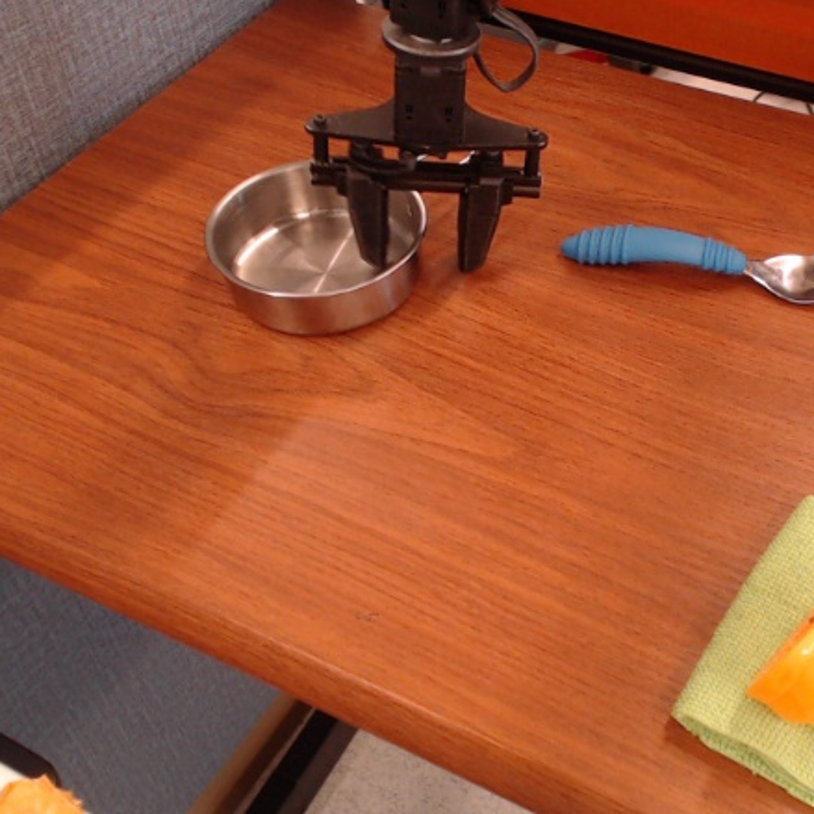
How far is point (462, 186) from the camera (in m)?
0.497
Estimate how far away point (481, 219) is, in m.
0.498
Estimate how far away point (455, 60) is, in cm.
44.2
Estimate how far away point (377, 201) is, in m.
0.488
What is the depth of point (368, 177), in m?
0.481
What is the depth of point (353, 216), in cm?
49.4
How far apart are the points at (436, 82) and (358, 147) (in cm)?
5.2
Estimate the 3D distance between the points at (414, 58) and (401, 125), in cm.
3.6
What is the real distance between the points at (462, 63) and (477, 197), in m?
0.062
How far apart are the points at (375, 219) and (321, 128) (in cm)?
4.6
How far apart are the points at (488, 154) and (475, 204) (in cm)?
2.3
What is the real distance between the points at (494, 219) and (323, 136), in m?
0.081
